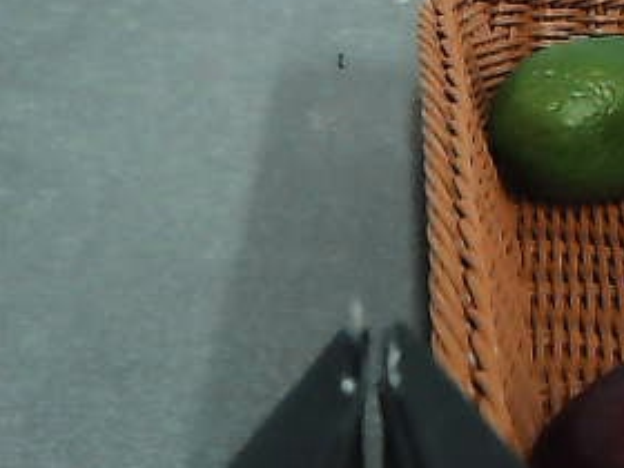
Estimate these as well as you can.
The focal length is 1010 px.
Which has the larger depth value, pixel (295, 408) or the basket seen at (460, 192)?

basket seen at (460, 192)

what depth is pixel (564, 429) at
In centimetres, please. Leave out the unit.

21.8

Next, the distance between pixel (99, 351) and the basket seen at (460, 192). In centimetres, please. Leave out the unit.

11.8

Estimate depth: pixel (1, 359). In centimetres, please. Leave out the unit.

30.6

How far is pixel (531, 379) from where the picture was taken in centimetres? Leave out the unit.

29.0

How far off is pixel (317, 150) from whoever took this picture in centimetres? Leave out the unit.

40.7

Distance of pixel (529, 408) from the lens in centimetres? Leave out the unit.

27.1

